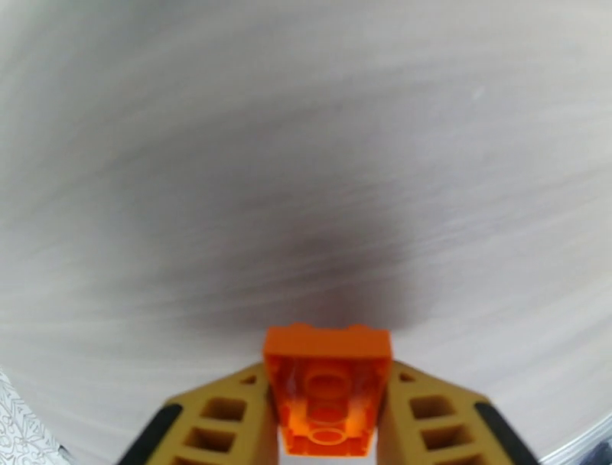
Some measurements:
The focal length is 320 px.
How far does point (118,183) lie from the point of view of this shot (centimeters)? approximately 9.5cm
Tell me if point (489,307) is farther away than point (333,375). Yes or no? yes
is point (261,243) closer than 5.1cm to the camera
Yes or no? no
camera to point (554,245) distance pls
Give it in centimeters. approximately 9.5cm
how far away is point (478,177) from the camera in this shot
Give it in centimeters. approximately 9.0cm
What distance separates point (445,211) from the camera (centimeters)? approximately 9.4cm
